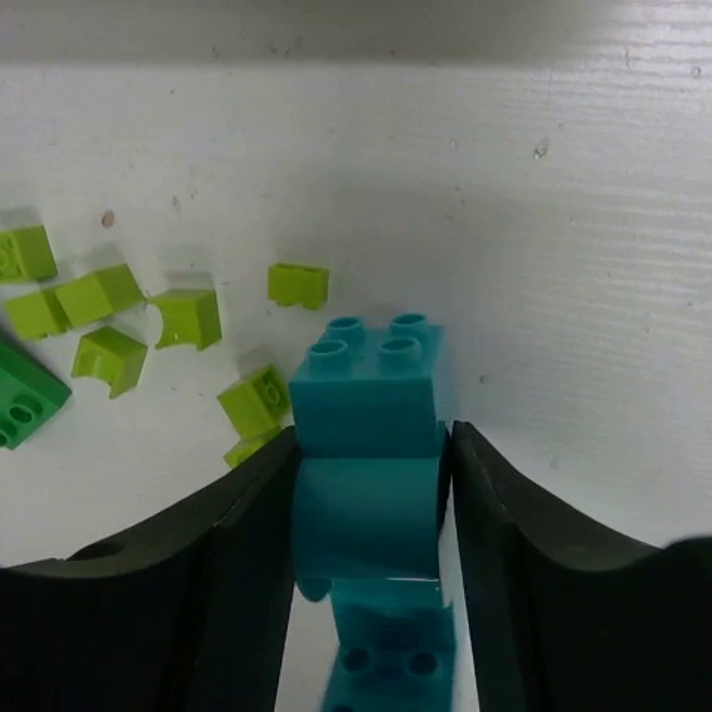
gripper approach distance the green brick at (14, 255): 58 mm
the green brick at (14, 255) left/right from fingers: 113 mm to the left
